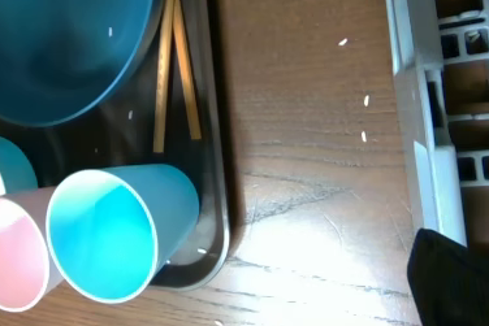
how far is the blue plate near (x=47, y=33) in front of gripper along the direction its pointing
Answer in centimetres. 27.3 centimetres.
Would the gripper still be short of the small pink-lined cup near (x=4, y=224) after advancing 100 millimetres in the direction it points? Yep.
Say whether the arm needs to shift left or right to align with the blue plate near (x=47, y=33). Left.
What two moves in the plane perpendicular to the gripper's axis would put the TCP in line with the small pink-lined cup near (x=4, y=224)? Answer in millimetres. Left by 135 millimetres / down by 122 millimetres.
